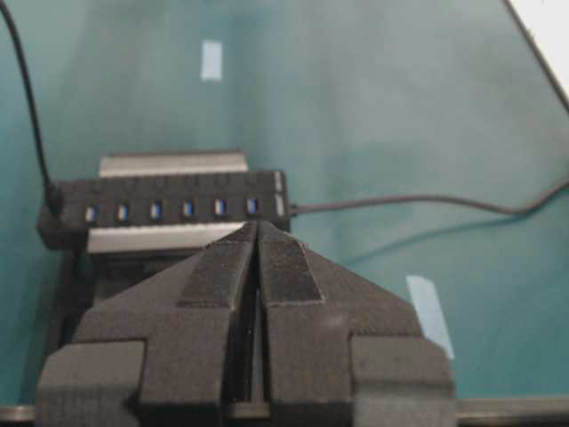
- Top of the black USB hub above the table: 2.2 in
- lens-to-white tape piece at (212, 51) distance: 22.8 in
